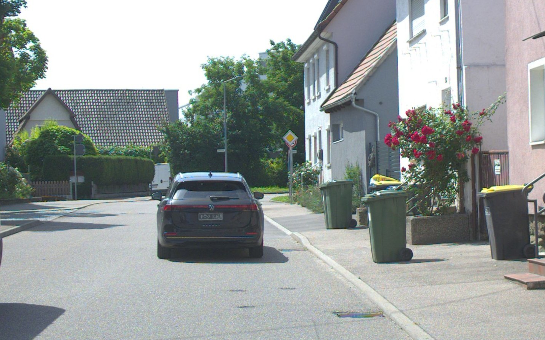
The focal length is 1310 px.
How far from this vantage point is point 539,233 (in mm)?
18266

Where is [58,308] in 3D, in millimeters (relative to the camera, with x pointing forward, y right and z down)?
(14186, -2318, 1500)

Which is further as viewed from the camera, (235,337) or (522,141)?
(522,141)

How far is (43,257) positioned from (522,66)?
8835mm

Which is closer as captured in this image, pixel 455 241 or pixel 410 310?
pixel 410 310

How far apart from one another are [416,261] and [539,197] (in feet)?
6.66

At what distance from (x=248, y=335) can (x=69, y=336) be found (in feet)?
5.36

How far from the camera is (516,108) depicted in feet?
76.4

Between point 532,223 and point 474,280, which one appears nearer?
point 474,280

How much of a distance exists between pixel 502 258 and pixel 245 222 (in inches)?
172

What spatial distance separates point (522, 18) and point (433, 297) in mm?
6663

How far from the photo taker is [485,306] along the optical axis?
44.8ft

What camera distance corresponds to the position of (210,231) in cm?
2058

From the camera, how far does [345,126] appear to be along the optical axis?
140ft

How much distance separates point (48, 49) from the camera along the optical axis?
1853 inches

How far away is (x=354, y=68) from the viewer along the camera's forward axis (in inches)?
1705

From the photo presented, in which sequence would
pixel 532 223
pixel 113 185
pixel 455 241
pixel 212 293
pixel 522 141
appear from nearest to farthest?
pixel 212 293
pixel 532 223
pixel 522 141
pixel 455 241
pixel 113 185

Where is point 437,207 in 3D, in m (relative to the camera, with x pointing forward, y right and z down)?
(23.65, 2.98, 0.67)

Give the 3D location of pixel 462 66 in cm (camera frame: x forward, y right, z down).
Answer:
(2420, 353, -191)

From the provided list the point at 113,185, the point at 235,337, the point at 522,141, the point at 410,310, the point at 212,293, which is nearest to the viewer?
the point at 235,337

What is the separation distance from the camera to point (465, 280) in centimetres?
1630

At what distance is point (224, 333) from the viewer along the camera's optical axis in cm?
1211

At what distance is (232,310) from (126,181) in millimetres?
58369
